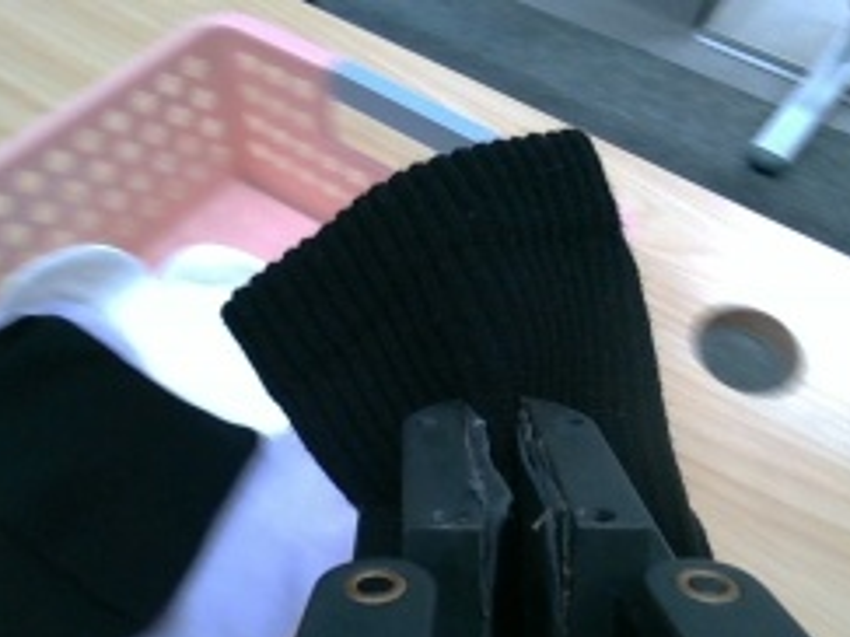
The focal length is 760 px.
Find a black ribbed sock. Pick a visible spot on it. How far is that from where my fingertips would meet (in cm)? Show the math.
Where the fingertips would meet: at (485, 463), depth ≈ 11.2 cm
Black ribbed sock: at (459, 295), depth ≈ 10.2 cm
Forward = object depth − fingertip depth = 10.2 − 11.2 = -1.0 cm
Right of the fingertips ≈ -0.4 cm
Down from the fingertips ≈ -2.3 cm
Total distance = √(forward² + right² + down²) = √((-1.0)² + (-0.4)² + (-2.3)²) = 2.5 cm
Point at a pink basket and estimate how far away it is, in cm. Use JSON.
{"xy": [197, 152], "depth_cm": 35.6}
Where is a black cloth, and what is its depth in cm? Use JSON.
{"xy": [89, 467], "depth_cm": 27.9}
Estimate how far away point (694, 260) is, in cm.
36.8
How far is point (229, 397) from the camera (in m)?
0.32
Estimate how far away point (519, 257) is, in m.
0.11
